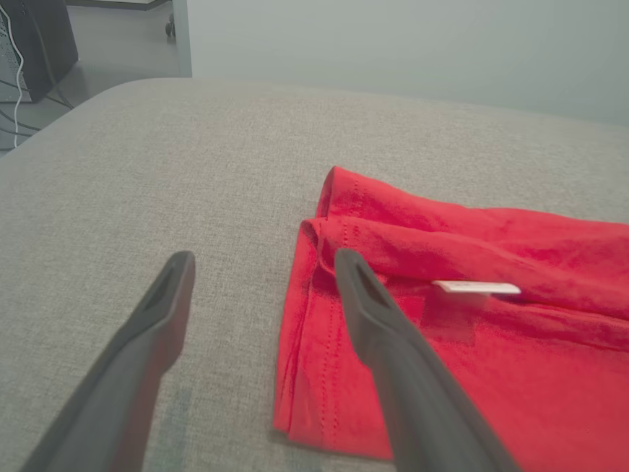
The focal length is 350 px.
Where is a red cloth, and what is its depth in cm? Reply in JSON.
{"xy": [604, 398], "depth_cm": 14.2}
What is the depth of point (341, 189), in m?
0.196
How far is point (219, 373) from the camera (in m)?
0.153
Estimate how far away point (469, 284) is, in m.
0.161
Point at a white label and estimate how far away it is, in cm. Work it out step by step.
Location: (456, 286)
Endpoints: (439, 286), (519, 288)
Apparent span = sqrt((519 - 439)^2 + (288 - 286)^2) = 80 px
Actual span: about 3.8 cm
Distance from the camera = focal length * actual span / apparent span = 350 * 3.8 / 80 = 16.6 cm
